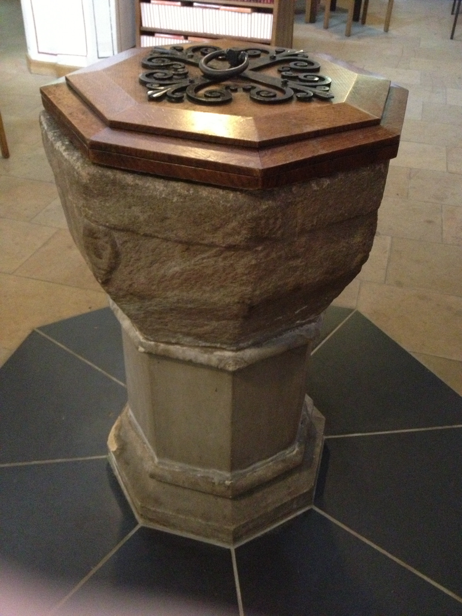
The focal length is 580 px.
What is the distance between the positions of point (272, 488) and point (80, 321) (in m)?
1.08

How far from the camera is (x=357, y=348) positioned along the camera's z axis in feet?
7.20

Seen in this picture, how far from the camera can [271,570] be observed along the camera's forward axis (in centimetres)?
147

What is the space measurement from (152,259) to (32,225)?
2027 millimetres

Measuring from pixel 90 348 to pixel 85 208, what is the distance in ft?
3.81

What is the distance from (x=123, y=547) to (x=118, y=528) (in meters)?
0.06

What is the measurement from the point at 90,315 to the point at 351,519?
1271mm

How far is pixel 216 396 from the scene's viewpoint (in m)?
1.35

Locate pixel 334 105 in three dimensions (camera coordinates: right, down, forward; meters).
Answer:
(0.20, -0.39, 1.12)

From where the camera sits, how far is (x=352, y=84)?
1248mm

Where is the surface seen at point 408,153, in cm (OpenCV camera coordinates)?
(114, -99, 373)

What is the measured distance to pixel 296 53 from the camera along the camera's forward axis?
1436 mm

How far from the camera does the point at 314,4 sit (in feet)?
21.9

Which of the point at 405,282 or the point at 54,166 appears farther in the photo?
the point at 405,282

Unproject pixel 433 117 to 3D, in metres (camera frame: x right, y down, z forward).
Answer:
(1.49, -1.39, 4.27)

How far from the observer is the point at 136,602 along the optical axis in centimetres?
139

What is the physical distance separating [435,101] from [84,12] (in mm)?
2738

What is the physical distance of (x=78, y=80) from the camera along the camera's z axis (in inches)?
47.7

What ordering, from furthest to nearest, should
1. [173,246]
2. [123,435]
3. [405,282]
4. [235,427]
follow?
1. [405,282]
2. [123,435]
3. [235,427]
4. [173,246]

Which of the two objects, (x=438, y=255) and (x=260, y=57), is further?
(x=438, y=255)

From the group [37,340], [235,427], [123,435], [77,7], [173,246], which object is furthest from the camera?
[77,7]

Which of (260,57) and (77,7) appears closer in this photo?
(260,57)

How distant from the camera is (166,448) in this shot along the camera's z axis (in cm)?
153
